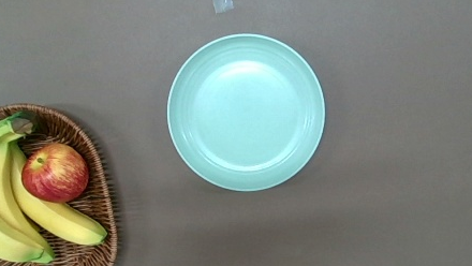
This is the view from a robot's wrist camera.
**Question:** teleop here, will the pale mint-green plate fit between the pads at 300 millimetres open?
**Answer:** yes

